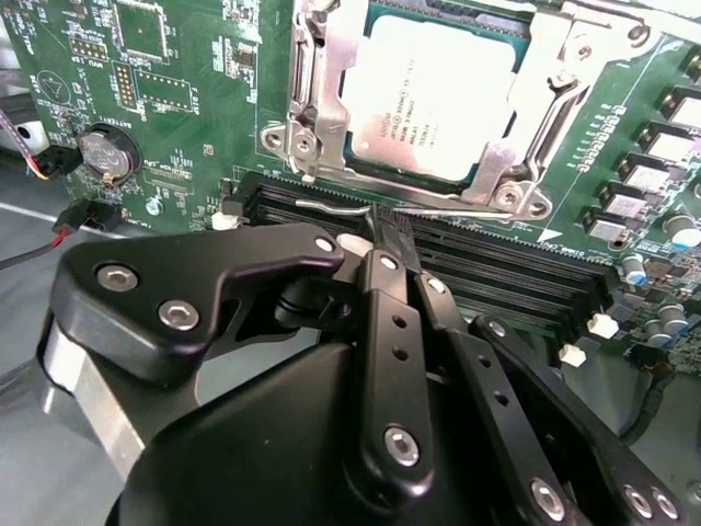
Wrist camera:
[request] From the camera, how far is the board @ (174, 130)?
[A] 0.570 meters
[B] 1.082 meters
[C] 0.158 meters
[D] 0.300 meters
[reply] C
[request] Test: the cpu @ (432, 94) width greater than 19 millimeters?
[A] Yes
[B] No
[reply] A
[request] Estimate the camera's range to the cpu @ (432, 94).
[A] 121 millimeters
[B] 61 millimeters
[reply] A
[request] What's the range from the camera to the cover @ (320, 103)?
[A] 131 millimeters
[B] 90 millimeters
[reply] A
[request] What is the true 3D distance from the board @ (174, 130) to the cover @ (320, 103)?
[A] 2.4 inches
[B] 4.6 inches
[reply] A
